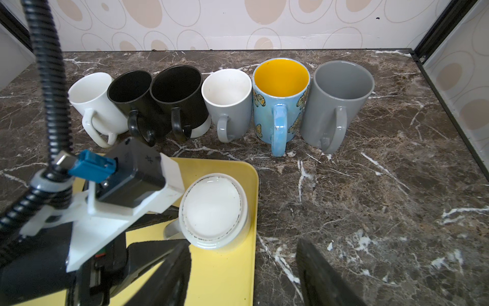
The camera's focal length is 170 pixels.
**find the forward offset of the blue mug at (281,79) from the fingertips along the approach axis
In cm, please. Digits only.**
25.0

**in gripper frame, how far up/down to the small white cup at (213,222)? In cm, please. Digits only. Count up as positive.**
-6.4

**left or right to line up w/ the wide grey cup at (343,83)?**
right

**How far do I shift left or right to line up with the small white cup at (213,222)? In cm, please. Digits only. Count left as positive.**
3.3

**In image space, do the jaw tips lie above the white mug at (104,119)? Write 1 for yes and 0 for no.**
0

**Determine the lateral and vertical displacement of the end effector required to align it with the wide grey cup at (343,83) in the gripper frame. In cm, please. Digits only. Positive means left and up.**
-16.5, 5.5

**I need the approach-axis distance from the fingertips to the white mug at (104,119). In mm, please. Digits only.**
262

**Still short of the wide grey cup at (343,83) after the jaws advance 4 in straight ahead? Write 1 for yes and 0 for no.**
1

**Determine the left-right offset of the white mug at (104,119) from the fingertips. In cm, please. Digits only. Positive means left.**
26.6

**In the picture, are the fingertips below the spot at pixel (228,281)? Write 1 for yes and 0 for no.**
0

